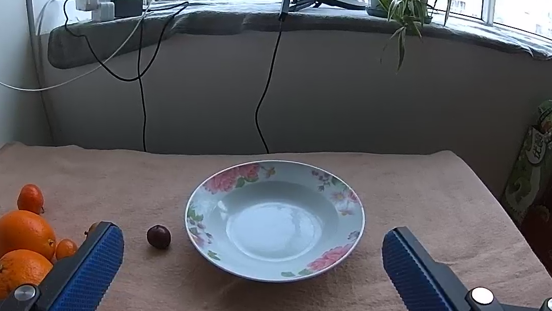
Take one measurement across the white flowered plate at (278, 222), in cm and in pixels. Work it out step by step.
Physical span ≈ 17.5 cm
Edge pixels: (185, 221), (364, 221)
Span in the image = 364 − 185 = 179 px
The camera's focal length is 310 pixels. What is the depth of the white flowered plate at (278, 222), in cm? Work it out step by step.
Distance from the camera = focal length × physical span ÷ span in the image = 310 × 17.5 ÷ 179 = 30.3 cm
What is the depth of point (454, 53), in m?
0.52
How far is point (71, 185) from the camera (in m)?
0.39
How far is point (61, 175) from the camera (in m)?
0.41
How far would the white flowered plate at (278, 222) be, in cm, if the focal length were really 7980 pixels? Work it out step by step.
Distance from the camera = focal length × physical span ÷ span in the image = 7980 × 17.5 ÷ 179 = 780.2 cm
